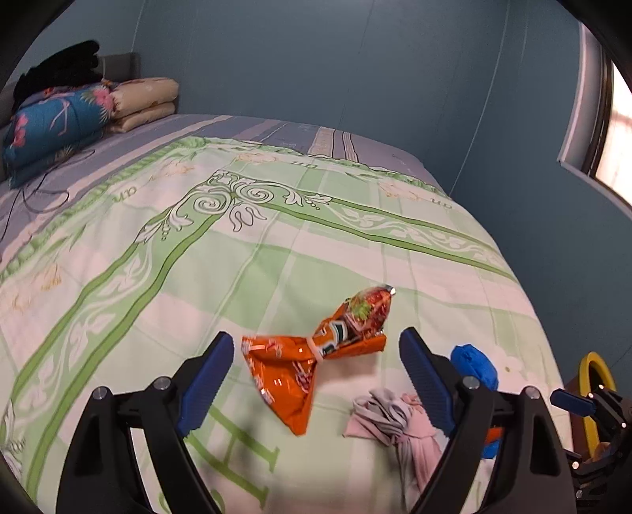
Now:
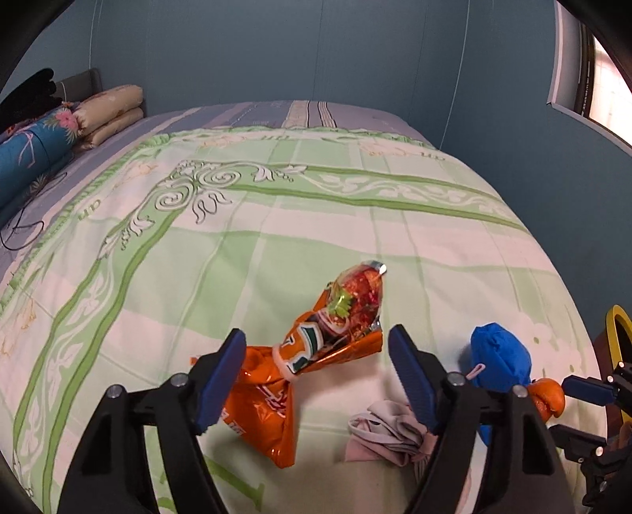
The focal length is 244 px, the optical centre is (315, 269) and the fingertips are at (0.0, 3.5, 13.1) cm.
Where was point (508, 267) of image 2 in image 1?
[491, 308]
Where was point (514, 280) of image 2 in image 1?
[494, 320]
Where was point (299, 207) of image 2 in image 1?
[323, 233]
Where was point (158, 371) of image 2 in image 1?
[193, 350]
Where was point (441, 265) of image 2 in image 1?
[434, 299]
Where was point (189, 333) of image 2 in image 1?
[226, 321]
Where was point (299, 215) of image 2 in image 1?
[323, 241]
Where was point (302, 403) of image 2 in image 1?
[317, 386]
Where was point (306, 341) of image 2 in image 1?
[335, 333]
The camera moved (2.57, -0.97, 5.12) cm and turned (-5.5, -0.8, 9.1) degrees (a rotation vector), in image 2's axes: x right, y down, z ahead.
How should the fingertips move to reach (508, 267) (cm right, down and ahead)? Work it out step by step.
In image 1: (491, 308)
Lens distortion: too large to triangulate
Depth ≈ 23.1 cm
Right of the camera ≈ 23.8 cm
Down from the camera ≈ -0.2 cm
Offset = (right, down, depth) - fingertips = (23.8, -0.2, 23.1) - (0.0, 3.5, 13.1) = (23.8, -3.7, 10.0) cm
Between the fingers? no
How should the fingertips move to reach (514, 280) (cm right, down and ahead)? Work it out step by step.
In image 1: (494, 320)
Lens distortion: too large to triangulate
Depth ≈ 21.8 cm
Right of the camera ≈ 23.6 cm
Down from the camera ≈ 1.4 cm
Offset = (right, down, depth) - fingertips = (23.6, 1.4, 21.8) - (0.0, 3.5, 13.1) = (23.6, -2.1, 8.7) cm
Between the fingers? no
